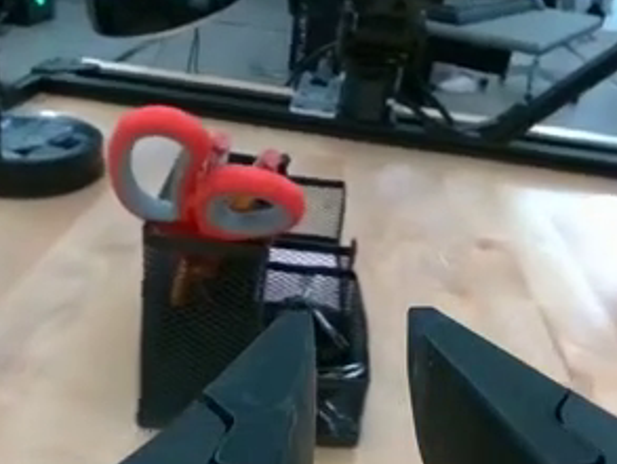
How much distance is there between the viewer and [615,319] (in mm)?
464

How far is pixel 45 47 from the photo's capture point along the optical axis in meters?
4.100

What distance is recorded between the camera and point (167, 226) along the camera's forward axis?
0.265 meters

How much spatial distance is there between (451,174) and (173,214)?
1.536 feet

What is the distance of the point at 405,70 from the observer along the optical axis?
0.747 m

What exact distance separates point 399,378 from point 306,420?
0.308m

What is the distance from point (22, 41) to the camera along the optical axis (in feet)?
13.769

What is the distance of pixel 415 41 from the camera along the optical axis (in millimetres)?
709

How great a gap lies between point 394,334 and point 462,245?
0.149m

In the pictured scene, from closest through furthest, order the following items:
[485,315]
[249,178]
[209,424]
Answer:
[209,424], [249,178], [485,315]

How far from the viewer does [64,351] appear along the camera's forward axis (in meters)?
0.362

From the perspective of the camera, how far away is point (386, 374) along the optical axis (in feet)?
1.247

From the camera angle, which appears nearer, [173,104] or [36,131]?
[36,131]

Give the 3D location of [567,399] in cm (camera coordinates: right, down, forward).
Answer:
(2.8, 1.8, 7.5)

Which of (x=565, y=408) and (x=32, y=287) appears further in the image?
(x=32, y=287)

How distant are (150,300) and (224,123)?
18.68 inches

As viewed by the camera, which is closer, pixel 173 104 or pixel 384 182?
pixel 384 182

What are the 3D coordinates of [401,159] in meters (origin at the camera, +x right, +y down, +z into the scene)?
(0.095, -0.075, 0.704)

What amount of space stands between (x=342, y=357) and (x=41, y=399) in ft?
0.485

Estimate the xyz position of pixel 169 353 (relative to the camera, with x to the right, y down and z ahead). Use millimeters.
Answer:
(-62, 54, 304)

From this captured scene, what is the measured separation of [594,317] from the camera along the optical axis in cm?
46.4

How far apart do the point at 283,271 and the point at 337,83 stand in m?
0.477

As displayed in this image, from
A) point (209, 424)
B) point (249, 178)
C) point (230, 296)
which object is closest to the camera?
point (209, 424)
